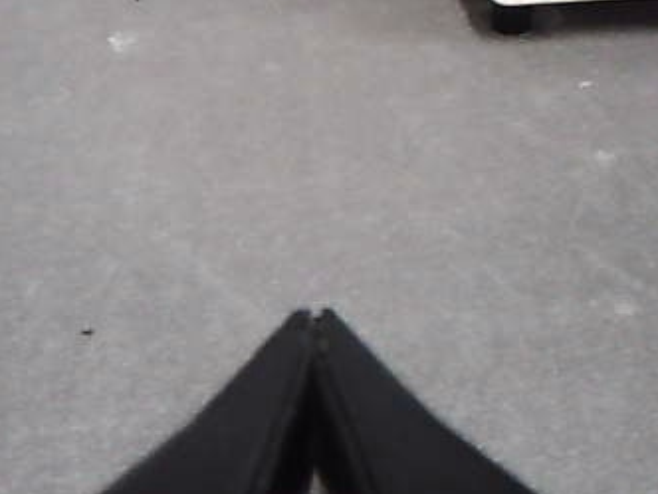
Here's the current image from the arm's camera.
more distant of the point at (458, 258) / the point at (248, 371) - the point at (458, 258)
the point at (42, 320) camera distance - 286 mm
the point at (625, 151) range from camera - 344 mm
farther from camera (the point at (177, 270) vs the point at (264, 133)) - the point at (264, 133)
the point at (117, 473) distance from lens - 244 mm
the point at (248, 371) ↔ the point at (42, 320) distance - 193 mm
